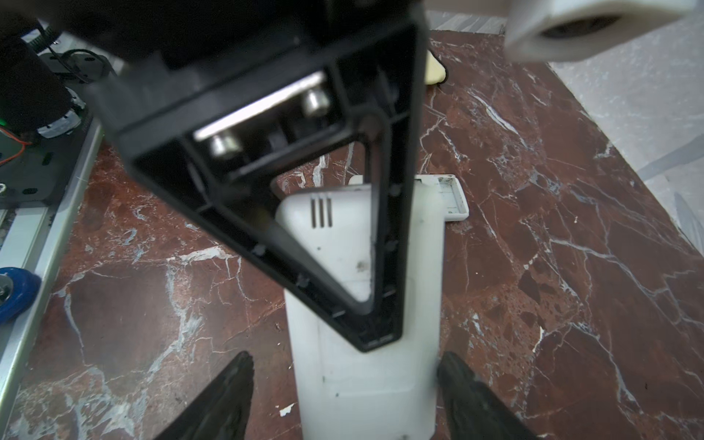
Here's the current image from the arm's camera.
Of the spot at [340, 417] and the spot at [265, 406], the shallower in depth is the spot at [340, 417].
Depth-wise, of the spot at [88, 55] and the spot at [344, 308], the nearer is the spot at [344, 308].
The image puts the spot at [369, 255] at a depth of 73 mm.
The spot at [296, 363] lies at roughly 87 mm from the camera.
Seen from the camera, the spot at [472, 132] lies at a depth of 360 mm.
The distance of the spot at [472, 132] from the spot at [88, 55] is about 501 mm.
